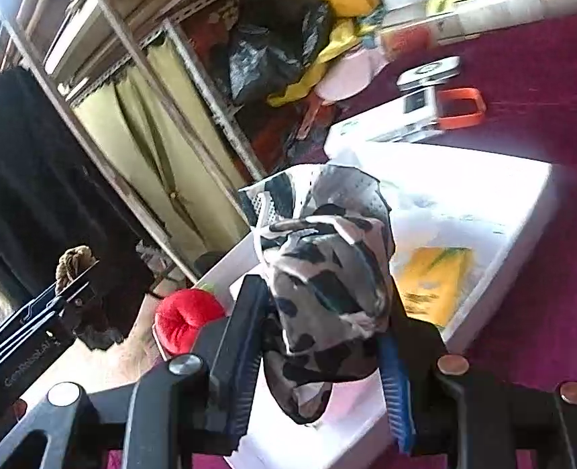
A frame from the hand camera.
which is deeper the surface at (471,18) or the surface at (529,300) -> The surface at (471,18)
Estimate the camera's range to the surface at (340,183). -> 11.1 centimetres
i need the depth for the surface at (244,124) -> 119.7 centimetres
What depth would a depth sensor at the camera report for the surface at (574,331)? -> 20.1 centimetres
